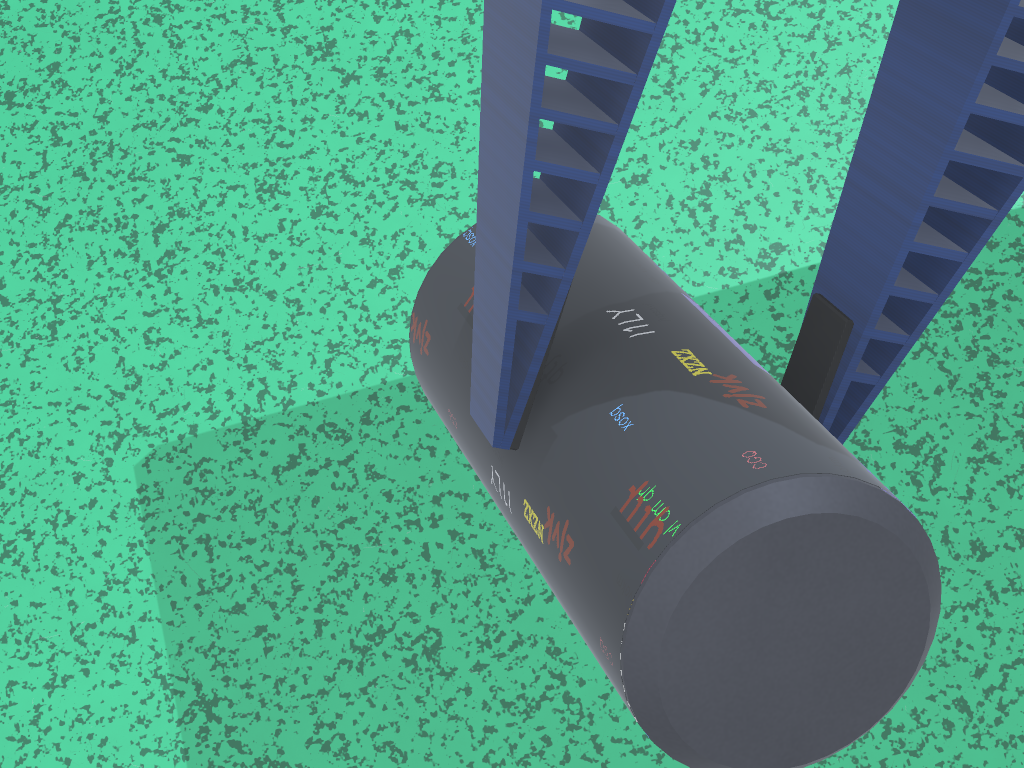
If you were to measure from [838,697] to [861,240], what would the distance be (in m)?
0.09

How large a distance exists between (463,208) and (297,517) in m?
0.28

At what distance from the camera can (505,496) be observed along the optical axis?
36.0cm

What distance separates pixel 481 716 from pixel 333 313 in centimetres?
34.7

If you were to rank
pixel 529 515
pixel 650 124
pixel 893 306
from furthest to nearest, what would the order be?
pixel 650 124 > pixel 893 306 > pixel 529 515

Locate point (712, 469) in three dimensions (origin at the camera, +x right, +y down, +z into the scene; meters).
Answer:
(0.030, 0.013, 0.309)

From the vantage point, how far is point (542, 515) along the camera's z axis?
0.34 m

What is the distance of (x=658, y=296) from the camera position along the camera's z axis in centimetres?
37.0

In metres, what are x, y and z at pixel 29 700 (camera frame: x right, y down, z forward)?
(-0.347, 0.227, 1.474)

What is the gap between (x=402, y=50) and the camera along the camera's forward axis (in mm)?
1693

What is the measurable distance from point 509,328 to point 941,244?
7.9 cm

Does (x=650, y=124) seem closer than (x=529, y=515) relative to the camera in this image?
No

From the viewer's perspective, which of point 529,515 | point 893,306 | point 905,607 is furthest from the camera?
point 893,306

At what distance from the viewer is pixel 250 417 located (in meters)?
1.56

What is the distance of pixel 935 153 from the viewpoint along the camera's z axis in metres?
0.35

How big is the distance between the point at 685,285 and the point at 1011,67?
4.017ft

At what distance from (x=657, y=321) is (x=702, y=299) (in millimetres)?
1207

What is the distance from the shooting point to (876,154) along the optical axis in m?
0.36

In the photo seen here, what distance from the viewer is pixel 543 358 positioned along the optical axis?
34.7cm

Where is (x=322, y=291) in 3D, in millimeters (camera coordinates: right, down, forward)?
(-148, -72, 1599)

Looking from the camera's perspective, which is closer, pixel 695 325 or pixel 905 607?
pixel 905 607

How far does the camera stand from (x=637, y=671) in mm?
307
